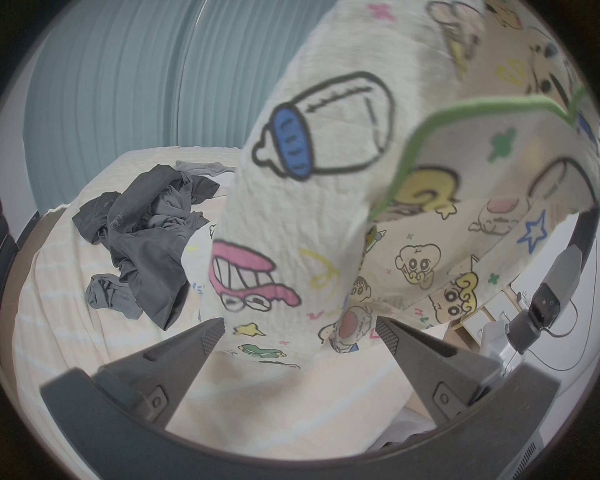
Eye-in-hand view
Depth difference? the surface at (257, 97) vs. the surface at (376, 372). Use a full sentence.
The depth of the surface at (257, 97) exceeds that of the surface at (376, 372) by 870 mm.
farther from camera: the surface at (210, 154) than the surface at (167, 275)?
Yes.
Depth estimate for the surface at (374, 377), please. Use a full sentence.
The depth of the surface at (374, 377) is 177 mm.
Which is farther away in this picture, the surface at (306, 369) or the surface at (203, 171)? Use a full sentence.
For the surface at (306, 369) versus the surface at (203, 171), the deeper object is the surface at (203, 171).
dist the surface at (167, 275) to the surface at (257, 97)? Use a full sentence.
As the crow flies, the surface at (167, 275) to the surface at (257, 97) is 1526 mm.
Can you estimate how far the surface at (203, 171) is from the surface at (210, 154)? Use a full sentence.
From the surface at (210, 154) to the surface at (203, 171) it is 531 mm.
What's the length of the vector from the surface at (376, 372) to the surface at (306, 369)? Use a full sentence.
The distance from the surface at (376, 372) to the surface at (306, 369) is 111 mm.
